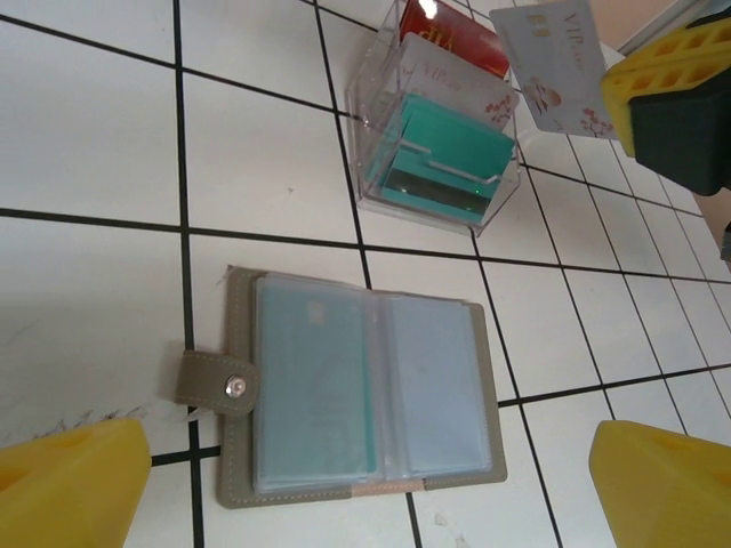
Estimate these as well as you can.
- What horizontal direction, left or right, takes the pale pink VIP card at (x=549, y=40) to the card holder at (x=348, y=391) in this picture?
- left
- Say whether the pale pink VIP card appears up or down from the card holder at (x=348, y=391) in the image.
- up
